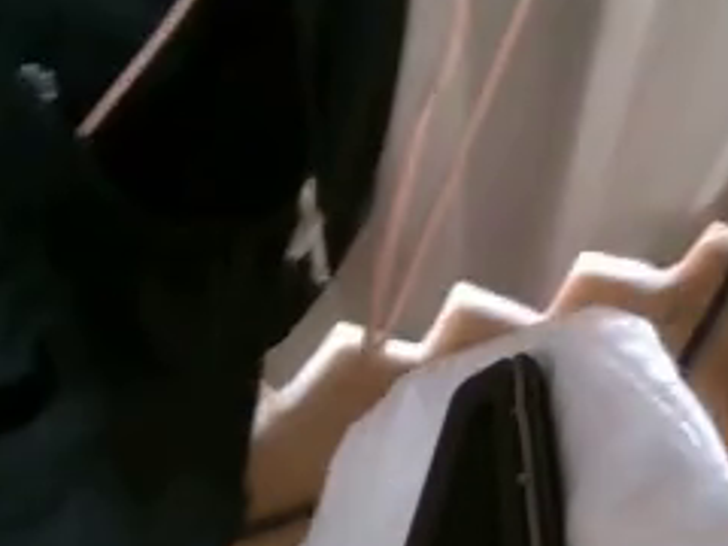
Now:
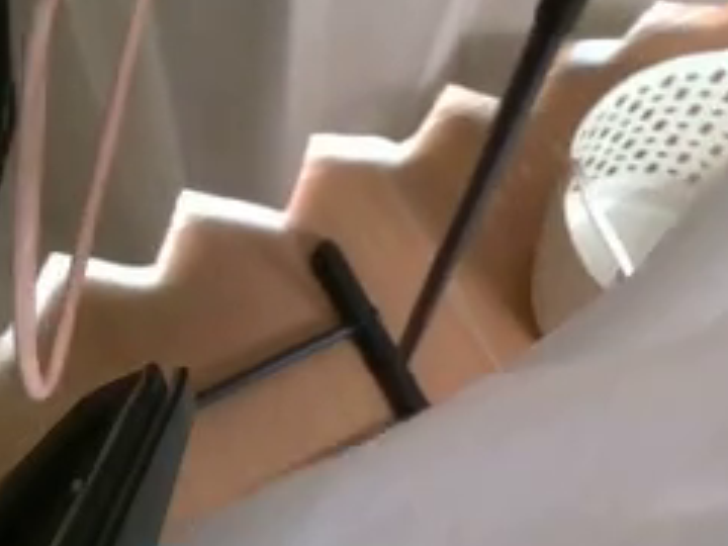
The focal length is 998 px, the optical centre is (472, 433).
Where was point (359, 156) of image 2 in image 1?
[621, 275]
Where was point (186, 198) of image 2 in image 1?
[459, 290]
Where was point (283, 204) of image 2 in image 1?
[543, 308]
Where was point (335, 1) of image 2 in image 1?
[617, 134]
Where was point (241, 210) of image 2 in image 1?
[505, 307]
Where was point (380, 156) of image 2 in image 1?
[641, 278]
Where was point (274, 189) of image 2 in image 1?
[538, 294]
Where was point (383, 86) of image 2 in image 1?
[653, 217]
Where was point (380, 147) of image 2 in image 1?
[643, 270]
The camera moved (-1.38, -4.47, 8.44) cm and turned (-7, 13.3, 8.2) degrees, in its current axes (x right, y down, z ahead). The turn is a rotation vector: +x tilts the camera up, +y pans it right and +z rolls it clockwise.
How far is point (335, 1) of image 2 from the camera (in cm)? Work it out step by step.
Same point in image 1: (617, 134)
Lens distortion: small
Without the rotation = (617, 134) rotated by (7, -13.3, -8.2) degrees = (331, -6)
Disparity in y = -6 - 1 = -7 px, too small to triangulate
Depth ≈ 106.4 cm
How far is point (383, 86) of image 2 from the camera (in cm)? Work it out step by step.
Same point in image 1: (653, 217)
Lens distortion: small
Without the rotation = (653, 217) rotated by (7, -13.3, -8.2) degrees = (380, 81)
Disparity in y = 81 - 86 = -5 px, too small to triangulate
Depth ≈ 124.7 cm
